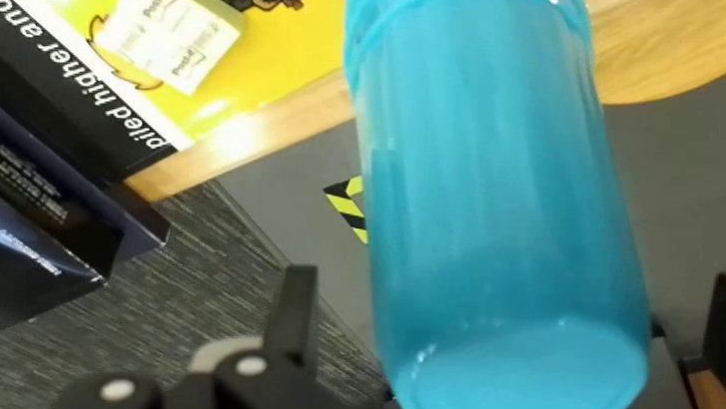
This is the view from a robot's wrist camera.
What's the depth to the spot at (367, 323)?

2.33 m

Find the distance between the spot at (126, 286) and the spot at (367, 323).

0.74 m

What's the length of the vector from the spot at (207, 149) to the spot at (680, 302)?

1.89 m

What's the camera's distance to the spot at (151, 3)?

0.34 m

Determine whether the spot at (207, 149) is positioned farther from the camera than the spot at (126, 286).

Nope

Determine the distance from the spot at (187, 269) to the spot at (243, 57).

1.85 m

